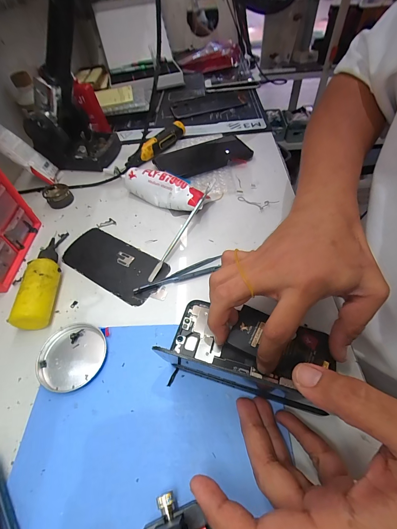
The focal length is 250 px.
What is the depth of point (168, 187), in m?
0.36
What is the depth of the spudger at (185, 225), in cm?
33.1
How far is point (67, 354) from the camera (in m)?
0.24
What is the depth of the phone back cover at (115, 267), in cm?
32.9
